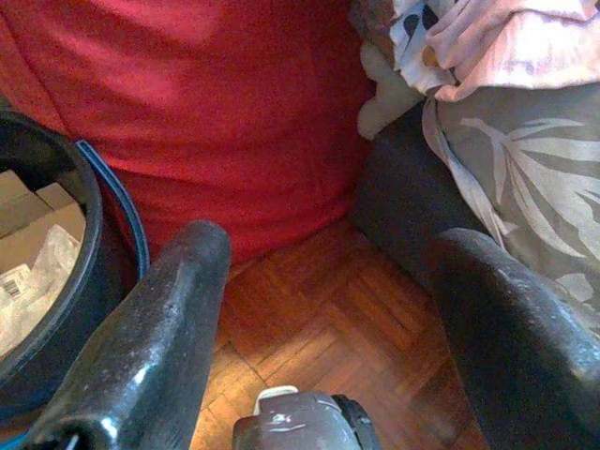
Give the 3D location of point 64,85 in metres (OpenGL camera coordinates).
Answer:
(-0.190, 0.113, -0.302)

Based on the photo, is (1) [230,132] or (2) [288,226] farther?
(2) [288,226]

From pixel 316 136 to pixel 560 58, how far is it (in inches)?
11.68

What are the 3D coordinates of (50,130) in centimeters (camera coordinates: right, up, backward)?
(-22.7, 8.6, -34.1)

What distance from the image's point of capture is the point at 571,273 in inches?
13.01

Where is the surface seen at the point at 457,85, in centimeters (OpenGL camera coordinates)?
(12.8, 11.3, -30.2)

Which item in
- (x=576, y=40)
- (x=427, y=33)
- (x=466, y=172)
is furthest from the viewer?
(x=466, y=172)

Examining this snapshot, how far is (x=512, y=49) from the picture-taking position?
0.243 meters

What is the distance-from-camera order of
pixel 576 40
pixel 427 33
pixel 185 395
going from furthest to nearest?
pixel 427 33 > pixel 576 40 > pixel 185 395

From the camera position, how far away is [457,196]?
1.303 ft

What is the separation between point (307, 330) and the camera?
552 mm

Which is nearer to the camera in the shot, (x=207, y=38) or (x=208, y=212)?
(x=207, y=38)

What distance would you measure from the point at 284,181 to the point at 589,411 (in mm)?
468

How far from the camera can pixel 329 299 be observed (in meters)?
0.577

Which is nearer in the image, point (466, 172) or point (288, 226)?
point (466, 172)

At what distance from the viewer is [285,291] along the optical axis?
0.579 meters

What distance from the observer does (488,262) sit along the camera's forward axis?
0.077 m

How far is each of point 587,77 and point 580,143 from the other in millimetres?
53

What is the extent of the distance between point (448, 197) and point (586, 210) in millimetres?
130

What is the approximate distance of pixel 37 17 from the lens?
10.11 inches

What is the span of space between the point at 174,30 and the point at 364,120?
30.4cm

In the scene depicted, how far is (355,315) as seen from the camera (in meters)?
0.567

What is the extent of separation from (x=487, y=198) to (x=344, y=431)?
10.47 inches
